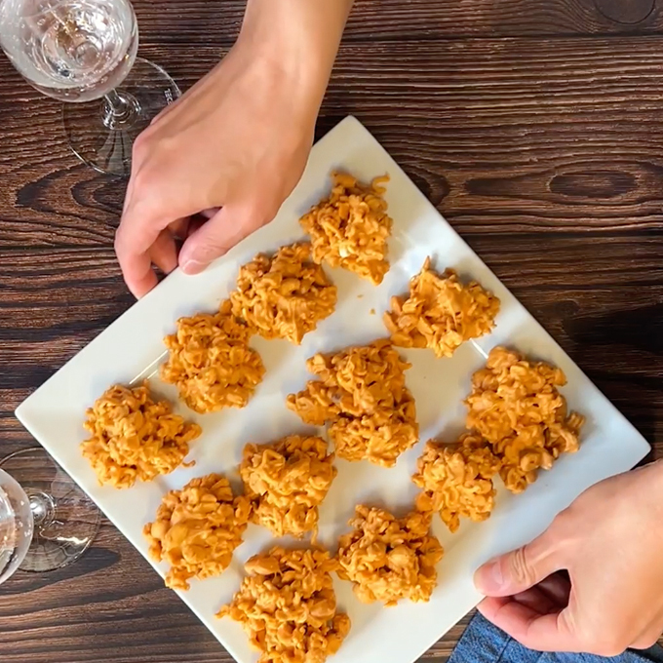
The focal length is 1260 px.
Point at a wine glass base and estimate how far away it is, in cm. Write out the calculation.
Position in the image: (125, 129)
Edges: (78, 157), (167, 73)
Size in pixels = √((167 - 78)² + (157 - 73)²) = 122 px
Physical size ≈ 6.6 cm
Depth = focal length · physical size / size in pixels = 1260 · 6.6 / 122 = 68.2 cm
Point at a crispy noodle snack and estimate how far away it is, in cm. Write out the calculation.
Position in the image: (522, 415)
Edges: (498, 347), (535, 479)
Size in pixels = √((535 - 498)² + (479 - 347)²) = 137 px
Physical size ≈ 7.1 cm
Depth = focal length · physical size / size in pixels = 1260 · 7.1 / 137 = 65.3 cm
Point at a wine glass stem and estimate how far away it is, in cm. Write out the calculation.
Position in the image: (120, 109)
Edges: (114, 128), (125, 92)
Size in pixels = √((125 - 114)² + (128 - 92)²) = 38 px
Physical size ≈ 2.1 cm
Depth = focal length · physical size / size in pixels = 1260 · 2.1 / 38 = 69.6 cm
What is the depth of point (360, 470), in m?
0.676
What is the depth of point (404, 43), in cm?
68.2
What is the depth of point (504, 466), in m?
0.665
